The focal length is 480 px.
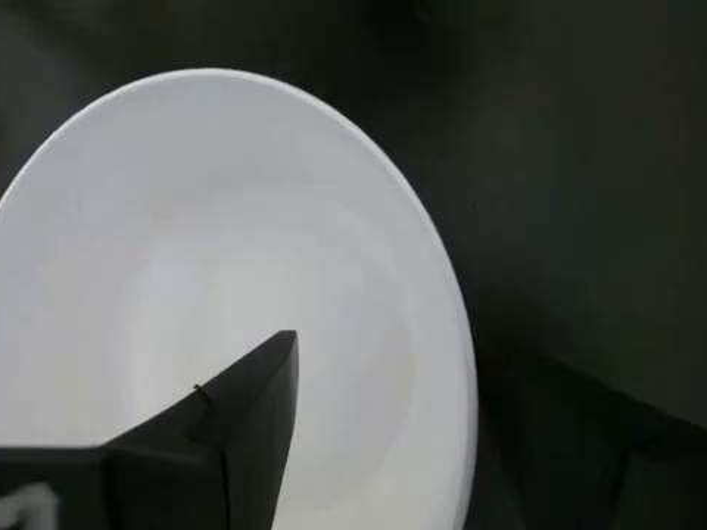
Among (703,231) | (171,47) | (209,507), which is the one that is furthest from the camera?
(171,47)

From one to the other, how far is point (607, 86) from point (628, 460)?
0.208 m

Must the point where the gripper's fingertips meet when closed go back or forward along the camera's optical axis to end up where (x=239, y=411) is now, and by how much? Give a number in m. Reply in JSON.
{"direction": "back", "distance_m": 0.043}

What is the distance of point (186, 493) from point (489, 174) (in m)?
0.209

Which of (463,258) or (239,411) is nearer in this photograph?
(239,411)

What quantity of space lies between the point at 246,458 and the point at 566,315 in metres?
0.183

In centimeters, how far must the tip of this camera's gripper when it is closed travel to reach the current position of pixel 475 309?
12.5

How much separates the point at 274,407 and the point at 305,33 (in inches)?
9.31

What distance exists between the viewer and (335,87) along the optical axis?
25.4cm

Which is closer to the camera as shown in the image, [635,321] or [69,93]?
[635,321]

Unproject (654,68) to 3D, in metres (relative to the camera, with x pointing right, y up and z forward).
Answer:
(0.133, 0.087, 0.213)

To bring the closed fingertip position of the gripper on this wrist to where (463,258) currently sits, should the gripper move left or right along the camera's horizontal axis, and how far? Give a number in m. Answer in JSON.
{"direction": "right", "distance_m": 0.045}

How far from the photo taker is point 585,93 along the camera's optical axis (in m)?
0.220

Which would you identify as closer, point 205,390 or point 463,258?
point 205,390

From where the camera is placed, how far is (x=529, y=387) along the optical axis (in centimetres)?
8.0

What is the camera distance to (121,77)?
11.58 inches

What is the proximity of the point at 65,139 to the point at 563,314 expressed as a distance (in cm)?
20.5

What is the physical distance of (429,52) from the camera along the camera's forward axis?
242mm

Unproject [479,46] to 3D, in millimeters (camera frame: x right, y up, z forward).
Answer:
(62, 107, 235)

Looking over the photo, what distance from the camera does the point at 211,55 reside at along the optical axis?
0.277 m

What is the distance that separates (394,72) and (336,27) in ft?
0.143

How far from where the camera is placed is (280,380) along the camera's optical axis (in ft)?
0.275

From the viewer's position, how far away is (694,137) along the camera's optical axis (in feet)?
0.678

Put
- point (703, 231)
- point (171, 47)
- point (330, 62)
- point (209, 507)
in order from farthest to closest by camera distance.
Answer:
point (171, 47), point (330, 62), point (703, 231), point (209, 507)

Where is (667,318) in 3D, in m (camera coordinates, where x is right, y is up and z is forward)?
(0.133, -0.023, 0.203)

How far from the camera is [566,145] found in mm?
220

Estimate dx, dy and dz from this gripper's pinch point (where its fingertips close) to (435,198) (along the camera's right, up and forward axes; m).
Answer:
(0.032, 0.052, 0.125)
